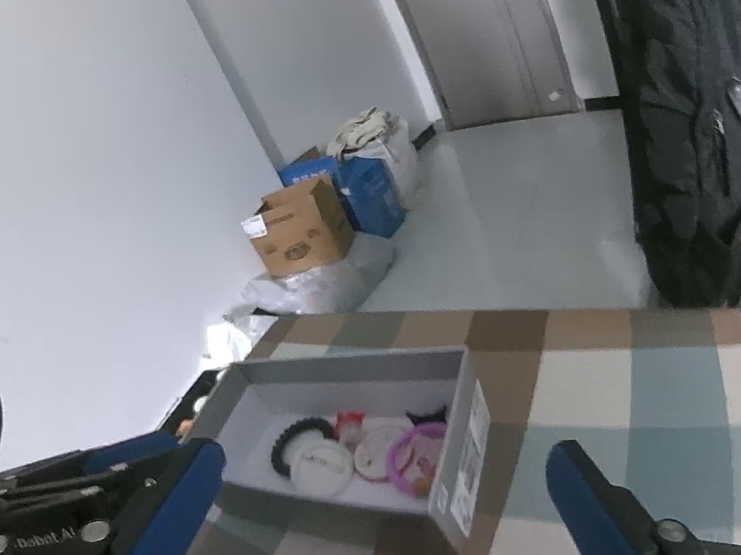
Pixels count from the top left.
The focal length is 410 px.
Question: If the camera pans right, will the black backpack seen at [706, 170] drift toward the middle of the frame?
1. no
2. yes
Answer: 2

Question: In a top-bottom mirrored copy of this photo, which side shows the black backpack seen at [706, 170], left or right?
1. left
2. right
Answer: 2

